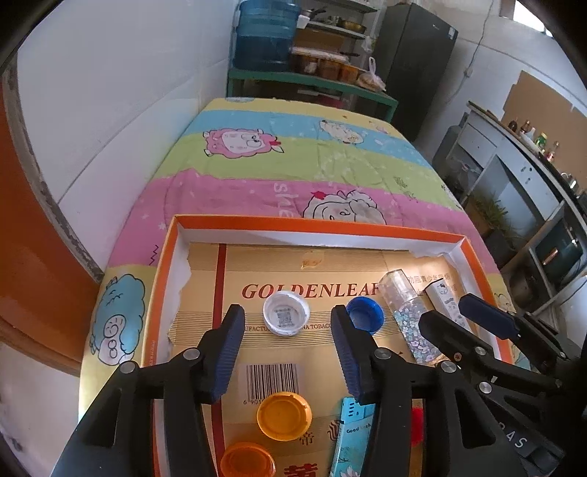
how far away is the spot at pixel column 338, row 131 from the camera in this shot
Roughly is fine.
Around 0.39 meters
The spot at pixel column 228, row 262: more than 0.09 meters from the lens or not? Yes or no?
Yes
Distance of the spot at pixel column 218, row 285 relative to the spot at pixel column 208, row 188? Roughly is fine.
Around 0.12 meters
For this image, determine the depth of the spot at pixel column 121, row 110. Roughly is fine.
Around 0.14 meters
